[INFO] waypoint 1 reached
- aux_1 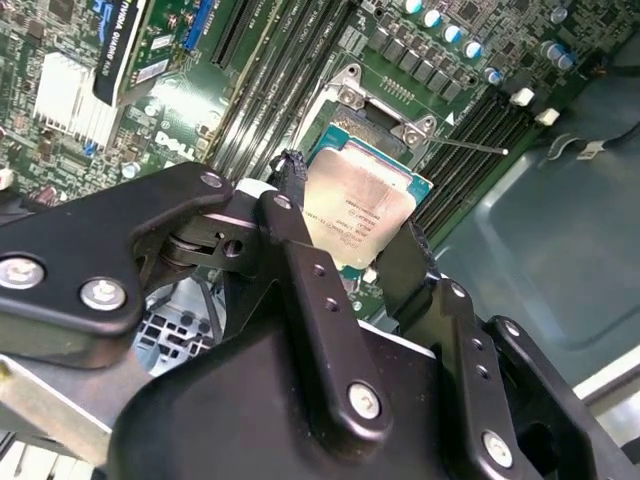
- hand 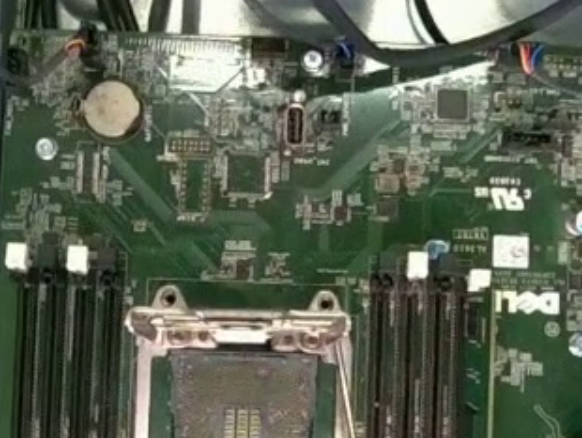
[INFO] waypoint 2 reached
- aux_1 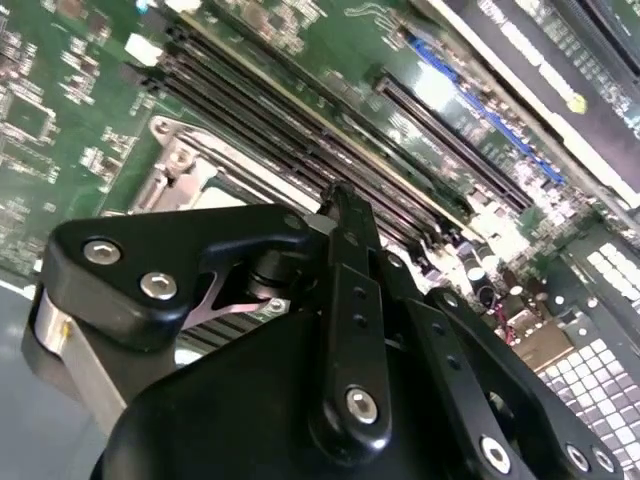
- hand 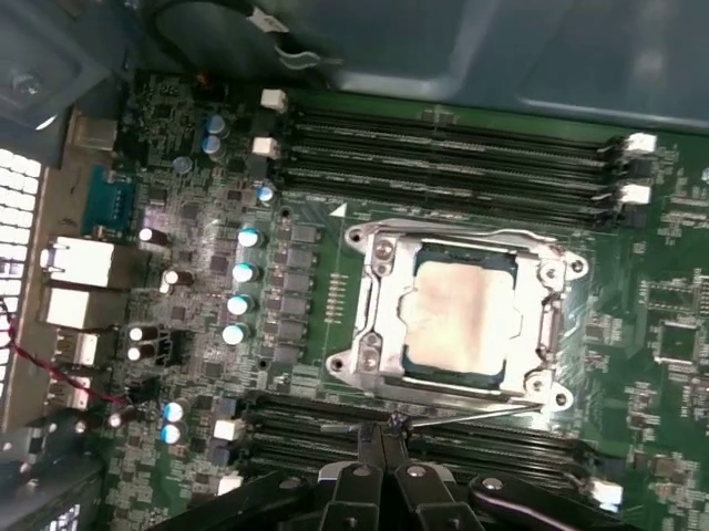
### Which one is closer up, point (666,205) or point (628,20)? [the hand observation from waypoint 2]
point (628,20)

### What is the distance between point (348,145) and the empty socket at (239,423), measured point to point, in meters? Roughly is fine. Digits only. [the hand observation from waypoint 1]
0.11

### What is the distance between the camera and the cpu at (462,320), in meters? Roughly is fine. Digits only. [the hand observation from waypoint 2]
0.18

